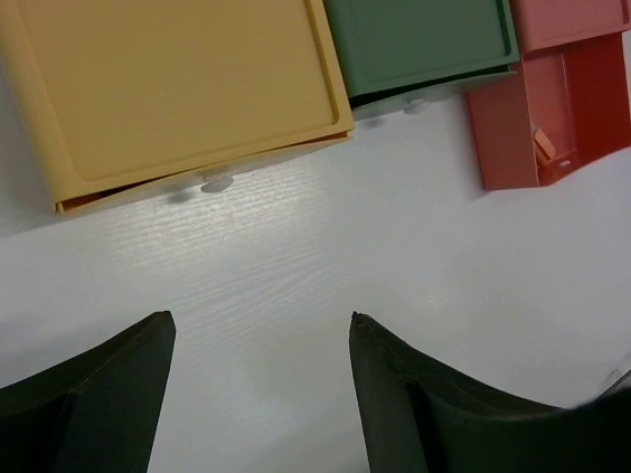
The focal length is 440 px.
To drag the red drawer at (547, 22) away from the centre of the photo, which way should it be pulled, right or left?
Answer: Right
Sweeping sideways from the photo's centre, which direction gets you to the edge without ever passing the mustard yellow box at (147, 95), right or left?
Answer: Right
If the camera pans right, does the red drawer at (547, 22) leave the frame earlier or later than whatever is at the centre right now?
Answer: Later
